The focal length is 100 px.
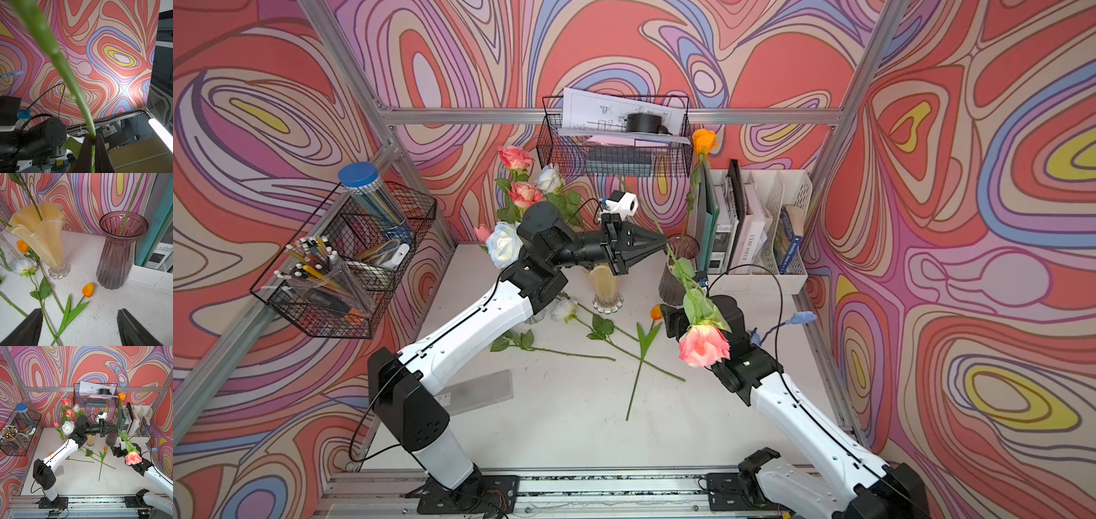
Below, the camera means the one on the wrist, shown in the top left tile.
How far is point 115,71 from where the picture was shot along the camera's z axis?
0.598 m

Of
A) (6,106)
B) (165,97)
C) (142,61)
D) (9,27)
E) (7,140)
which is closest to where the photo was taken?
(6,106)

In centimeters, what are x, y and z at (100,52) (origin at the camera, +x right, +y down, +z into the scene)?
(8.4, -18.0, 54.1)

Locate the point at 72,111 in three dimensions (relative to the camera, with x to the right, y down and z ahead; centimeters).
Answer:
(-10.0, 17.1, 71.2)

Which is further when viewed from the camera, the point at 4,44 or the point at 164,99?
the point at 164,99

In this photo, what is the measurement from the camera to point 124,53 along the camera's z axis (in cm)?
55.5

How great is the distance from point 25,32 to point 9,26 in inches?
2.49

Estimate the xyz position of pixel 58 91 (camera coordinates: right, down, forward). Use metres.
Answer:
(-0.174, 0.032, 0.626)

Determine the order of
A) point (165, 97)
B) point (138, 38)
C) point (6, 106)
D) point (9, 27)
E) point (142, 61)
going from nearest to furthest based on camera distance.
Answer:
1. point (6, 106)
2. point (9, 27)
3. point (138, 38)
4. point (142, 61)
5. point (165, 97)

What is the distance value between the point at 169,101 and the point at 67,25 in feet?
7.213

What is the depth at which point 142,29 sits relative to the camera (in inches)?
19.94

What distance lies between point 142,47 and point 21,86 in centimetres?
74.2

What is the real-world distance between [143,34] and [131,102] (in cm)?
45.0

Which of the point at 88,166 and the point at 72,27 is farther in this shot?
the point at 72,27

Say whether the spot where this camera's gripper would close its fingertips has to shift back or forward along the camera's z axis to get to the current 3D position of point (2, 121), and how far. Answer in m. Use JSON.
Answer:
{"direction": "forward", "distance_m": 0.044}

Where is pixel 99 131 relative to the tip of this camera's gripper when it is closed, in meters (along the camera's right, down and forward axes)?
(0.105, 0.307, 0.724)

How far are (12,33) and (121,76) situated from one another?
2.032 ft

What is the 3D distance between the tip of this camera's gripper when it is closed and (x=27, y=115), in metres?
0.118

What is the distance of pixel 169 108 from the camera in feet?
5.854

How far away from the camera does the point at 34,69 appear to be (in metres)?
0.552

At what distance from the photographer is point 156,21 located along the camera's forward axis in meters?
0.496

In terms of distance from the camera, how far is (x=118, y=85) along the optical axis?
2.121ft

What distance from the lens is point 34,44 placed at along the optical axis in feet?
1.632

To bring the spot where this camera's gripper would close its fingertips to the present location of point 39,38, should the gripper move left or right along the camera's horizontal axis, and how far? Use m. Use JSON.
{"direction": "left", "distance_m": 0.030}

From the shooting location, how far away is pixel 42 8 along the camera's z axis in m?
0.442

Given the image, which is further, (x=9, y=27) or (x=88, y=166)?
(x=9, y=27)

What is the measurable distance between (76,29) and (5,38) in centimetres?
33.8
